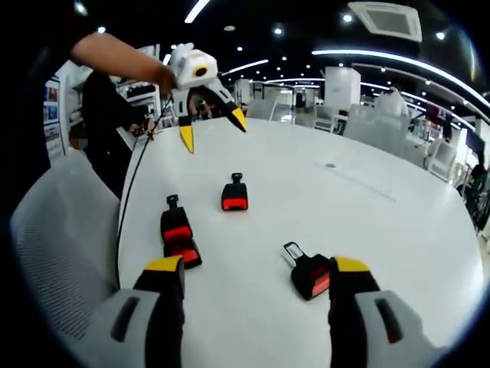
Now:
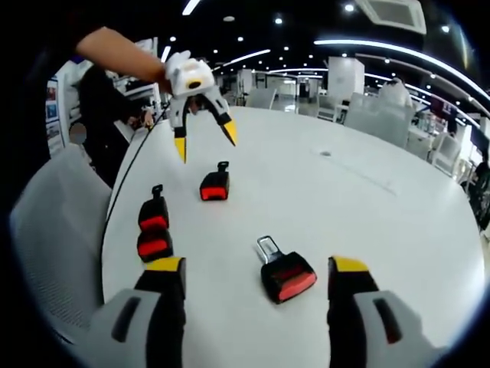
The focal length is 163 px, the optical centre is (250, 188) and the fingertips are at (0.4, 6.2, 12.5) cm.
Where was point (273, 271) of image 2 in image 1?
[302, 272]
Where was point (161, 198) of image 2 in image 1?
[180, 209]
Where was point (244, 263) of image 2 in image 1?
[271, 267]
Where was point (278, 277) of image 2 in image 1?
[307, 277]
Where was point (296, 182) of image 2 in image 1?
[307, 192]
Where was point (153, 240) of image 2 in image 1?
[182, 250]
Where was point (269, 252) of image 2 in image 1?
[296, 256]
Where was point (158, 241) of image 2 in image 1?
[188, 251]
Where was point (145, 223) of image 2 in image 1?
[168, 234]
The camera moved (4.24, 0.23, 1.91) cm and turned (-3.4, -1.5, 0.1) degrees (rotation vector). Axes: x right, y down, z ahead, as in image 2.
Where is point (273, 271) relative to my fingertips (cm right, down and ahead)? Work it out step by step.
Match in image 1: (302, 272)
Lens distortion: too large to triangulate
Depth ≈ 14.7 cm
Right of the camera ≈ 2.3 cm
Down from the camera ≈ 8.3 cm
Offset = (right, down, depth) − fingertips = (2.3, 8.3, 14.7) − (0.4, 6.2, 12.5) = (1.9, 2.1, 2.2) cm
Would closing now pinch that exact spot? no
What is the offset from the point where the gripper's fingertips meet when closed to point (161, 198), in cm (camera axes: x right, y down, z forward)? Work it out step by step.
Match in image 1: (180, 209)
Lens distortion: too large to triangulate
Depth ≈ 26.3 cm
Right of the camera ≈ -16.3 cm
Down from the camera ≈ 1.9 cm
Offset = (right, down, depth) − fingertips = (-16.3, 1.9, 26.3) − (0.4, 6.2, 12.5) = (-16.7, -4.3, 13.8) cm
Would closing now pinch that exact spot? no
